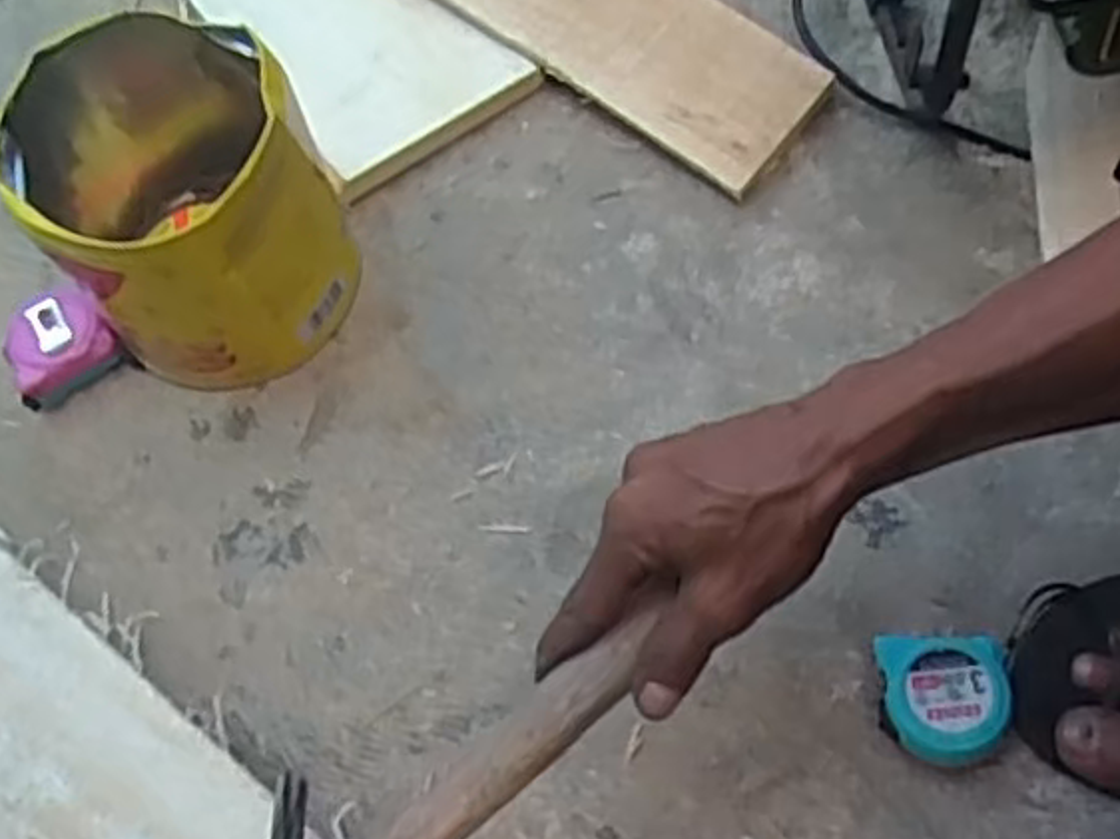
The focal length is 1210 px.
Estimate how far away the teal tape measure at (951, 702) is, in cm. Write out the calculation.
Endpoints: (878, 702), (1013, 702)
Actual span ≈ 6.4 cm
Apparent span = 1013 - 878 = 135 px
Depth = focal length * actual span / apparent span = 1210 * 6.4 / 135 = 57.4 cm
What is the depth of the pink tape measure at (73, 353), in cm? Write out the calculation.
Endpoints: (11, 374), (107, 315)
Actual span ≈ 6.7 cm
Apparent span = sqrt((107 - 11)^2 + (374 - 315)^2) = 113 px
Depth = focal length * actual span / apparent span = 1210 * 6.7 / 113 = 71.7 cm
